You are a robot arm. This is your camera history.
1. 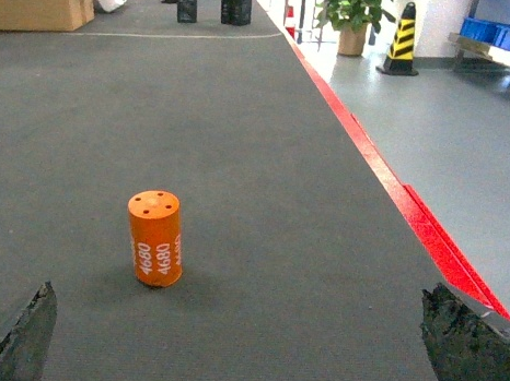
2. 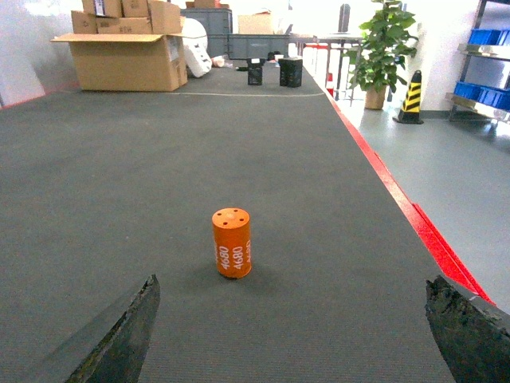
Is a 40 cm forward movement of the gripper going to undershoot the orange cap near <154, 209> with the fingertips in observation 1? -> Nope
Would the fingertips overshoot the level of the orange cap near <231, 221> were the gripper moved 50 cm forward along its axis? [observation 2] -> Yep
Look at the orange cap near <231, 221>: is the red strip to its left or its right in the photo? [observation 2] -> Right
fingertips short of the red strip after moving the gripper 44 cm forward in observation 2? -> Nope
